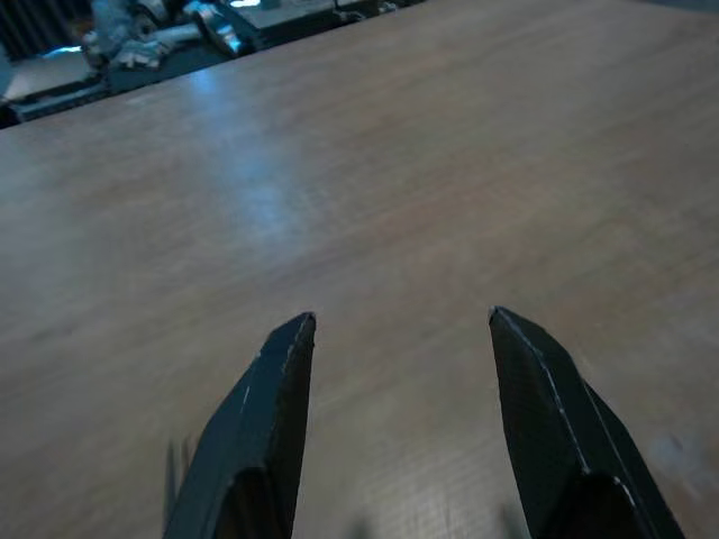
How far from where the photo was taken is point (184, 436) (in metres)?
0.20

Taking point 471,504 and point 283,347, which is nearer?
point 283,347

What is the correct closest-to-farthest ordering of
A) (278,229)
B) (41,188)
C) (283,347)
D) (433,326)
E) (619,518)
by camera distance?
(619,518) < (283,347) < (433,326) < (278,229) < (41,188)

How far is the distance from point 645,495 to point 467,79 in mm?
443

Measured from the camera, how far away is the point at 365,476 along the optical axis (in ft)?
0.57

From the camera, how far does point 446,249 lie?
269 millimetres

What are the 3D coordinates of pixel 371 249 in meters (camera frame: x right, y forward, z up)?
(0.003, 0.280, 0.009)

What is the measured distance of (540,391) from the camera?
8.0 centimetres

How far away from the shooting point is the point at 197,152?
0.42 metres

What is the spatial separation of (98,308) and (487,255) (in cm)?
23.1

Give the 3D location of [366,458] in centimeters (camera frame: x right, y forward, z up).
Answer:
(0.0, 18.1, -7.5)

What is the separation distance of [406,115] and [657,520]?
38.7 cm

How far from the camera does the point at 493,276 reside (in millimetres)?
247

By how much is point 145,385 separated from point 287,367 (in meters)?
0.18

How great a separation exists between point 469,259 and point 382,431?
112mm

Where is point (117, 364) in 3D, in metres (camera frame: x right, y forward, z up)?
(-0.130, 0.244, -0.052)

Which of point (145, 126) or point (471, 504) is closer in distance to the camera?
point (471, 504)

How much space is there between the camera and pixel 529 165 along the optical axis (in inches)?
12.68

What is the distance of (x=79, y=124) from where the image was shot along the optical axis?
0.53 meters

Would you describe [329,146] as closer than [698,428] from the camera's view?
No

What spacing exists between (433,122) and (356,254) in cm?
17.0

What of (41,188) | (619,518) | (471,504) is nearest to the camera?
(619,518)

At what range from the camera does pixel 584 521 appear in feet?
0.23
